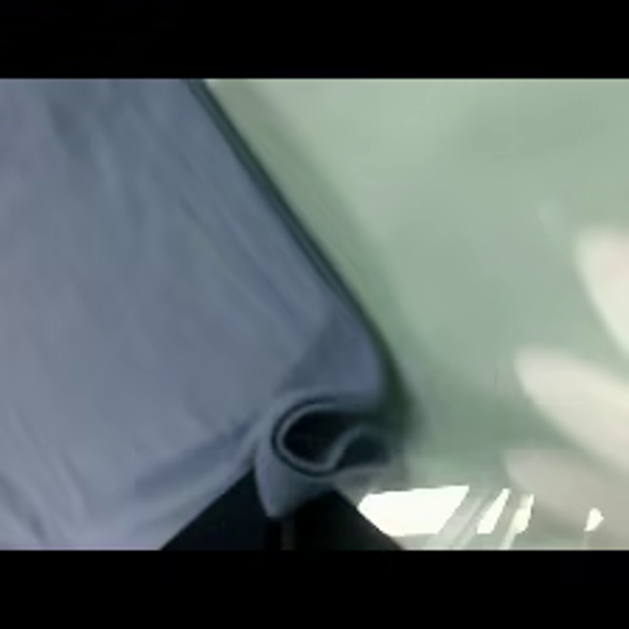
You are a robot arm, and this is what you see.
What is the depth value of pixel (x=226, y=509) in inches? A rough figure will do.
Answer:
6 inches
please estimate depth for pixel (x=223, y=520)
A) 3 inches
B) 6 inches
C) 2 inches
D) 1 inch
Answer:
B
9 inches: is pixel (x=203, y=526) farther than that from the camera?
A) Yes
B) No
Answer:
B
Distance of pixel (x=212, y=512) from the lens in inches? A rough figure will do.
Answer:
6 inches
Can you tell how far pixel (x=242, y=523) is from the camera?
A) 25 inches
B) 15 inches
C) 9 inches
D) 6 inches
Answer:
D
